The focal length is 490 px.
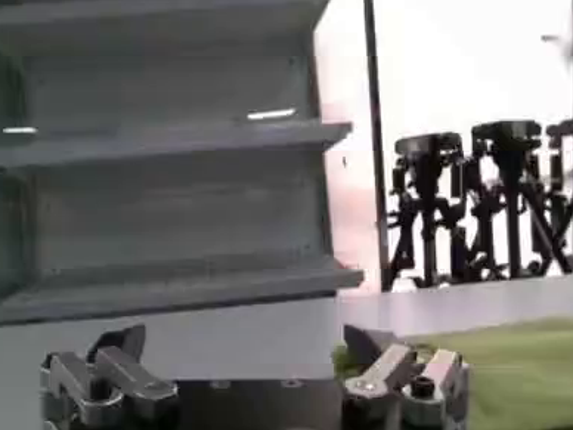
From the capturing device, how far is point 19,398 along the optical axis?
0.433 metres

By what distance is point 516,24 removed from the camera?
192.8cm

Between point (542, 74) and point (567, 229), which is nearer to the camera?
point (567, 229)

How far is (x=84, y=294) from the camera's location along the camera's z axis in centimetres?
115.0

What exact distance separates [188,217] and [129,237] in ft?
0.631

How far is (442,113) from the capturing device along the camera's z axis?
186.4 cm

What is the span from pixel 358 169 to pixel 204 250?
57.2 centimetres

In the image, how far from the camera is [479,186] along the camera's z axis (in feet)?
4.618

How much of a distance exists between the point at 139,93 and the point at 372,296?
1.065 m

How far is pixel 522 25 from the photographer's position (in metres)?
1.934

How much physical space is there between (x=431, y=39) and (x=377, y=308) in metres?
1.446

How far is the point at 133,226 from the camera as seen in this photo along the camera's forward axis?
146.0 centimetres

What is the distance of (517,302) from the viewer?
67.6cm

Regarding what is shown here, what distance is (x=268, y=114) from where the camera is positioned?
1.563m

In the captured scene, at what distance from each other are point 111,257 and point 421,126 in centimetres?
118.1

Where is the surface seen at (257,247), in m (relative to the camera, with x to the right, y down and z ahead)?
(-0.096, 0.102, 1.536)

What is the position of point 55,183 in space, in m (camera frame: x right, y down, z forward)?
(-0.710, -0.095, 1.413)

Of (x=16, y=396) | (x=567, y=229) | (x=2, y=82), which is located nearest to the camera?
(x=16, y=396)

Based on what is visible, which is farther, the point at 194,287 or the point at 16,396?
the point at 194,287

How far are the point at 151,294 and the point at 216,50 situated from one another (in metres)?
0.814

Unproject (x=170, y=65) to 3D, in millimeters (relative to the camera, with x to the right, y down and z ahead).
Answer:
(-367, -469, 1497)

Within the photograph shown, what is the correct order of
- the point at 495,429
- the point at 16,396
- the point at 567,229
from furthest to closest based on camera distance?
the point at 567,229 → the point at 16,396 → the point at 495,429

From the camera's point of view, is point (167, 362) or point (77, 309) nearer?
point (167, 362)
